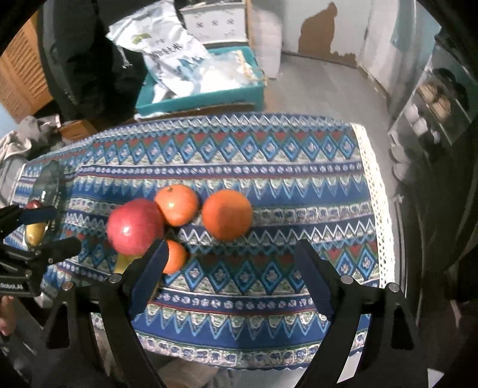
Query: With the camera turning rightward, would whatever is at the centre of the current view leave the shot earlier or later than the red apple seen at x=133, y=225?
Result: later
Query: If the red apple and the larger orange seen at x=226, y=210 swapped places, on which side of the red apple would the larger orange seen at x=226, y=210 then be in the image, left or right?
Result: left
